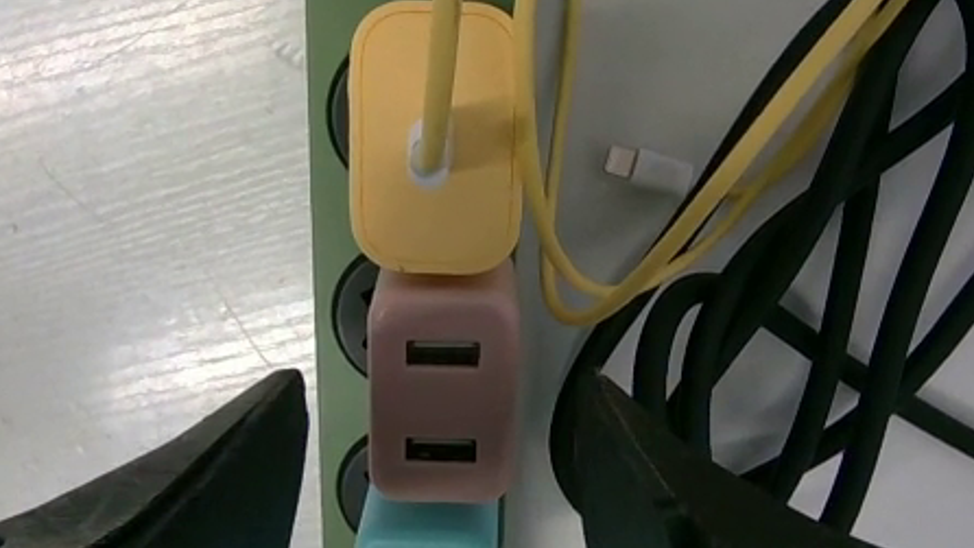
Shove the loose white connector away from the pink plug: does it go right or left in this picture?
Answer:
right
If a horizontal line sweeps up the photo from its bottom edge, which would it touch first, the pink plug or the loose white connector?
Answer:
the pink plug
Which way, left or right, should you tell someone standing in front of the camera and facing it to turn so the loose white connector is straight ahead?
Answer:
left
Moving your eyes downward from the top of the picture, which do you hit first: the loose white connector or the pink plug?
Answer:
the loose white connector
